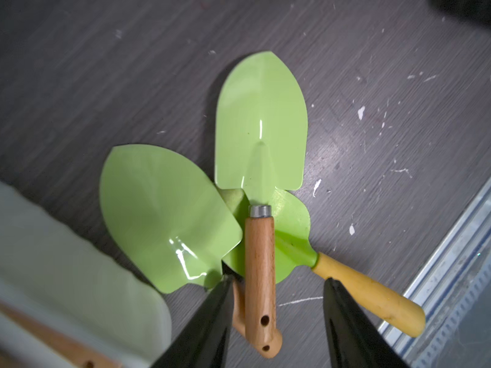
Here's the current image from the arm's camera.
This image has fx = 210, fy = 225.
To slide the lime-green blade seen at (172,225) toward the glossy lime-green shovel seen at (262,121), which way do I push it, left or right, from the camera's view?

right

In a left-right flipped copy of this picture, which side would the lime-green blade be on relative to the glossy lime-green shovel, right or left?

right

